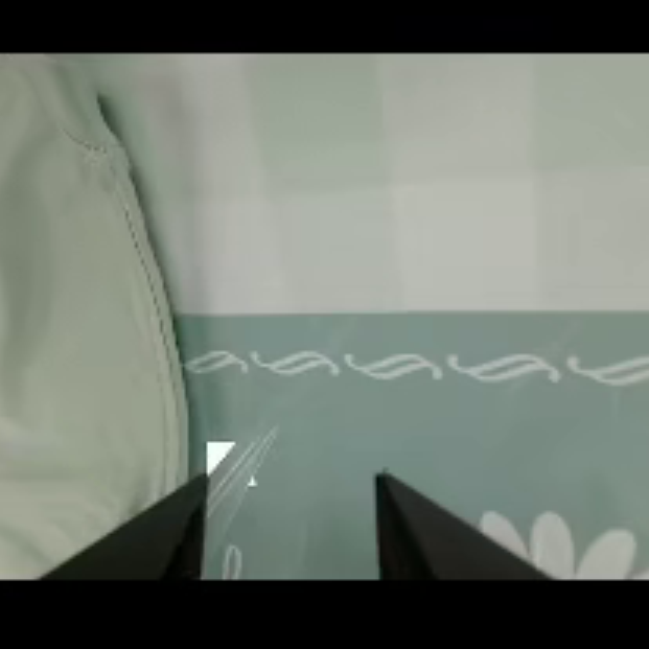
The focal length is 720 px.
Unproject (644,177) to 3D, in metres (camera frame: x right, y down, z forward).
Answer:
(0.084, -0.039, 0.197)

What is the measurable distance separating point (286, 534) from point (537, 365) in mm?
130

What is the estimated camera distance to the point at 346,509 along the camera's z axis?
280 mm

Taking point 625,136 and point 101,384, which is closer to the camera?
point 625,136

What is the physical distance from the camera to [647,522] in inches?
9.45

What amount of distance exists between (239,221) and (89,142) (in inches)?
2.32

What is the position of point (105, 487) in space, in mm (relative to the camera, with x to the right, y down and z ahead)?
(-99, 74, 318)

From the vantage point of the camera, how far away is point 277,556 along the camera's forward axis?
30.3cm

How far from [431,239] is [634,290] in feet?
0.194

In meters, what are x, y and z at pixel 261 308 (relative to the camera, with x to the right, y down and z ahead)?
(-0.022, -0.005, 0.252)

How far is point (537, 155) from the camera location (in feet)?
0.663

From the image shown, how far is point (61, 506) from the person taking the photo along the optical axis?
33.2 centimetres

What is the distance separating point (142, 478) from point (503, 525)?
0.151 metres

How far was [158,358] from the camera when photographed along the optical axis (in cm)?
27.5

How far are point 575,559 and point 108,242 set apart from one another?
20.1 centimetres

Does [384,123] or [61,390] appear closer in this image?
[384,123]

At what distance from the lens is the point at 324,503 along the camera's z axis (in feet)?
0.927

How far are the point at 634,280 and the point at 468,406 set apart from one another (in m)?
0.065

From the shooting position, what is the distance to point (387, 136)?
0.696 feet

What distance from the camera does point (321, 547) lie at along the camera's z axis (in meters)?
0.293
